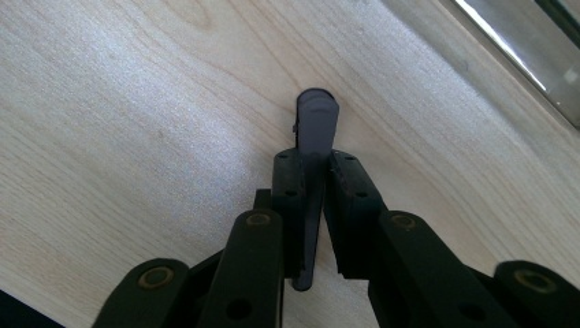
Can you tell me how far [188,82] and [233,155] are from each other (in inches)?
1.14

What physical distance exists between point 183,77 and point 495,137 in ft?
0.369

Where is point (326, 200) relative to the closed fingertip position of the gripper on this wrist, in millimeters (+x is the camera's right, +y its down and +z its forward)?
(3, 3, -18)

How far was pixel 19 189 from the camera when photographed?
4.27 inches

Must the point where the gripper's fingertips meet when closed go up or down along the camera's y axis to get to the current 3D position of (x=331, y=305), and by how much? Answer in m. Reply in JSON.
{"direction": "down", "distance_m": 0.051}

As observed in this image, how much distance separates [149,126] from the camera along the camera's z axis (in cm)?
10.4

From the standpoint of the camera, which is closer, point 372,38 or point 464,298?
point 464,298

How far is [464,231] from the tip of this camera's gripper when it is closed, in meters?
0.063

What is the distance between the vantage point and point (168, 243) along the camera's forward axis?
115mm

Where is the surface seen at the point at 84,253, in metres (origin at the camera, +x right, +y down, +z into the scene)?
(-0.080, 0.035, 0.116)

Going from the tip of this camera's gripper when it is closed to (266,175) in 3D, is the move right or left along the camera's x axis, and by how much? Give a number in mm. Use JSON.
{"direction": "left", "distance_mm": 17}

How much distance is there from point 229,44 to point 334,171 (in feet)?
0.178

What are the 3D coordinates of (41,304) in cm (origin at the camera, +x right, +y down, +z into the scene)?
(-10.1, 5.7, 12.1)

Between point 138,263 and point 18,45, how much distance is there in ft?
0.281

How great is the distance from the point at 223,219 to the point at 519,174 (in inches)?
4.45

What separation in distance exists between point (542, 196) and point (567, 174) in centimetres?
1.1

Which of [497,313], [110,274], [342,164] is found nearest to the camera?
[497,313]

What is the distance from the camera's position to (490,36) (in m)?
0.098

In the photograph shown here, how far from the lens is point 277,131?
105 mm

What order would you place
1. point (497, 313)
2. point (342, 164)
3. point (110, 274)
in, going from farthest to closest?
point (110, 274), point (342, 164), point (497, 313)

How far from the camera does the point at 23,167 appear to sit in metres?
0.106

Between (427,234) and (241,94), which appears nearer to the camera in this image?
(427,234)

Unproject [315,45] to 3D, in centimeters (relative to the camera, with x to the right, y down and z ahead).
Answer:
(0.9, -3.9, 9.8)

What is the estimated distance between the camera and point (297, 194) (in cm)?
7.5

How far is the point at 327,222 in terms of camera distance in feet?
0.302

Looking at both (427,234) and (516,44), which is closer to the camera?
(427,234)

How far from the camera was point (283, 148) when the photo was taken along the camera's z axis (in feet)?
0.346
